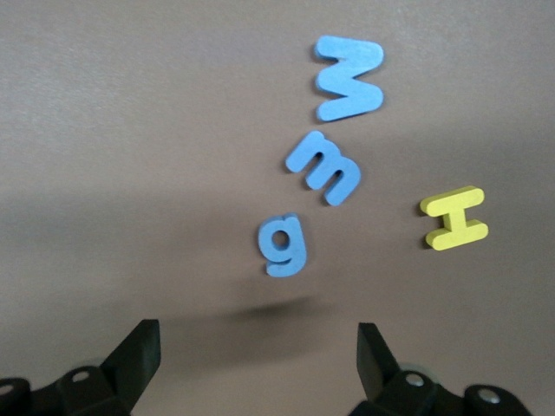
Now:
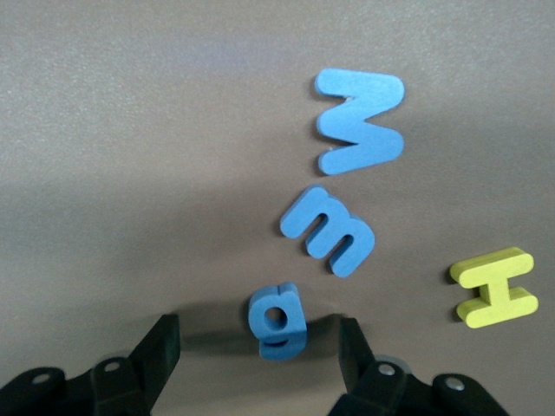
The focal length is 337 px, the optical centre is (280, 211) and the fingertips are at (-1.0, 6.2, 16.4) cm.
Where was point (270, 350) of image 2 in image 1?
[276, 267]
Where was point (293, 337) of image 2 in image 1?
[295, 256]
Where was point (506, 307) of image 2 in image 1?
[463, 233]
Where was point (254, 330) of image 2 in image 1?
[263, 250]
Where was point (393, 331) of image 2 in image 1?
[375, 256]
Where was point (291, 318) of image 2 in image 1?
[293, 240]
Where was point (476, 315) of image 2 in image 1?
[440, 239]
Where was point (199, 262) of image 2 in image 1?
[219, 195]
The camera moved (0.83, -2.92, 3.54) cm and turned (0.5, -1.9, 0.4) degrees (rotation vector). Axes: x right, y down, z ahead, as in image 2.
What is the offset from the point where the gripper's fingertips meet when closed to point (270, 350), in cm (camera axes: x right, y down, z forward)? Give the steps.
Match in image 1: (276, 267)
Lens distortion: small
Corrected for the turn = (276, 267) rotated by (-0.5, 1.9, -0.4) degrees = (288, 270)
Parallax in y = 270 − 350 = -80 px
Pixels from centre = 270 − 211 = 59 px
Depth = (focal length × move down − pixels from centre × move ahead) / parallax = (337 × (-2.92) − 59 × 3.54) / (-80) = (-984.04 − 208.86) / (-80) = -1192.9 / (-80) = 14.9 cm
Right of the camera = (x − centre x) × depth / focal length = (270 − 280) × 14.9 / 337 = -0.4 cm
Down from the camera = (y − centre y) × depth / focal length = (350 − 211) × 14.9 / 337 = 6.1 cm
Offset = (right, down, depth) − fingertips = (-0.4, 6.1, 14.9) − (-1.0, 6.2, 16.4) = (0.6, -0.1, -1.5) cm
Between the fingers? yes
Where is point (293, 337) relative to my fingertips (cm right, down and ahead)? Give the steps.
Match in image 1: (295, 256)
Lens distortion: small
Corrected for the turn = (295, 256) rotated by (-0.5, 1.9, -0.4) degrees = (307, 259)
Parallax in y = 259 − 337 = -78 px
Pixels from centre = 259 − 211 = 48 px
Depth = (focal length × move down − pixels from centre × move ahead) / parallax = (337 × (-2.92) − 48 × 3.54) / (-78) = (-984.04 − 169.92) / (-78) = -1153.96 / (-78) = 14.8 cm
Right of the camera = (x − centre x) × depth / focal length = (293 − 280) × 14.8 / 337 = 0.6 cm
Down from the camera = (y − centre y) × depth / focal length = (337 − 211) × 14.8 / 337 = 5.5 cm
Offset = (right, down, depth) − fingertips = (0.6, 5.5, 14.8) − (-1.0, 6.2, 16.4) = (1.6, -0.7, -1.6) cm
Between the fingers? yes
